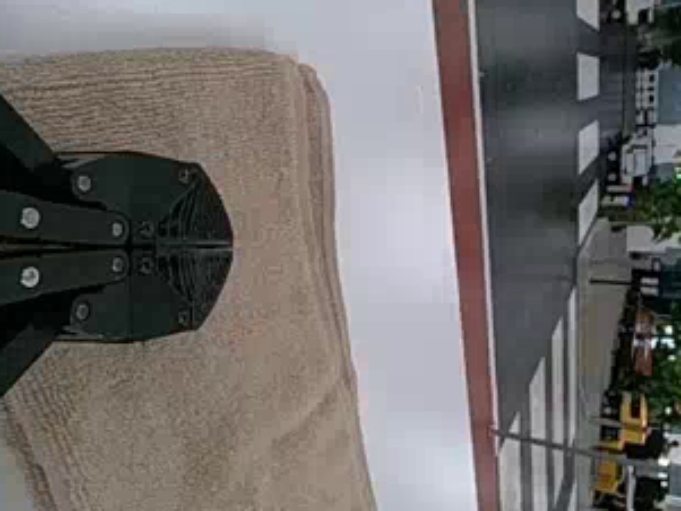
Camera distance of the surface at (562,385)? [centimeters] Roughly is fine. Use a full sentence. The camera sees the surface at (562,385) at a depth of 534 centimeters.
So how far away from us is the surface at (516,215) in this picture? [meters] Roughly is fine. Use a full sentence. From the viewpoint of this photo, the surface at (516,215) is 3.57 meters away.
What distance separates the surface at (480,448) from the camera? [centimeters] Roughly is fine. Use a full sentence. Along the camera's viewing axis, the surface at (480,448) is 323 centimeters out.
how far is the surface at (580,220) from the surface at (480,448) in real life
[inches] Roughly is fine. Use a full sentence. The surface at (480,448) and the surface at (580,220) sit about 154 inches from each other.
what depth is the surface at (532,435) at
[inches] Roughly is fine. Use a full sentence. The estimated depth of the surface at (532,435) from the camera is 168 inches.
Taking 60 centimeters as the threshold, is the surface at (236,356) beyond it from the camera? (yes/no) No
